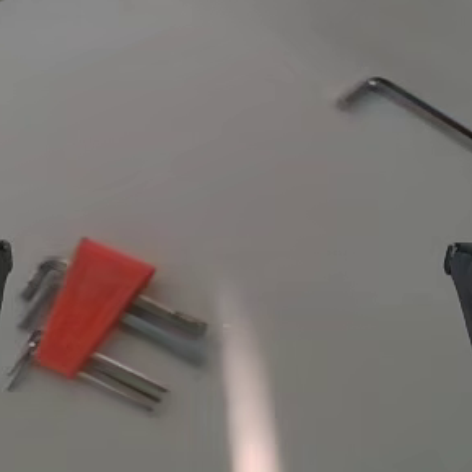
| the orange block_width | 1 inch |
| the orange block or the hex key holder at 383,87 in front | The orange block |
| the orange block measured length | 2 inches |
